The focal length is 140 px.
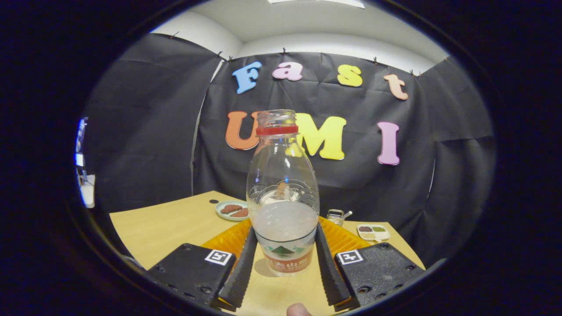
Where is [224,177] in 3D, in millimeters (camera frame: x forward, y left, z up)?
(982, 440, -120)

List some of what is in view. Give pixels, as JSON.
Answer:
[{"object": "bench", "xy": [166, 228]}]

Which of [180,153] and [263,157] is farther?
[180,153]

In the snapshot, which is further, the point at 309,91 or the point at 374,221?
the point at 309,91

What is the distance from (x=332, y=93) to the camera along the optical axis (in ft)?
2.724

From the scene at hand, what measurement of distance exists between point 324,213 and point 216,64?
183.8 cm

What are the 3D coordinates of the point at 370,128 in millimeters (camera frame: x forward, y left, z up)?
(747, -521, 244)

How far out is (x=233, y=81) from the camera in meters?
1.073

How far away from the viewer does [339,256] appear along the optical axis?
2.66 inches

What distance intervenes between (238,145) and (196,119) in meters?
0.523

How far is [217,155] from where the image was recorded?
101.1 centimetres

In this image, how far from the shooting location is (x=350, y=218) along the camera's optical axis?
2.481 feet

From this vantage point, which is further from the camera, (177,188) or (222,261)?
(177,188)

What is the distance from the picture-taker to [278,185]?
101 mm

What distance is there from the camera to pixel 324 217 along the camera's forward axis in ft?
2.614

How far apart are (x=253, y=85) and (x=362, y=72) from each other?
89.9 centimetres

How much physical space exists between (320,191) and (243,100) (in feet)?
3.142

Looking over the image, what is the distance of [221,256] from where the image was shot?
66 mm
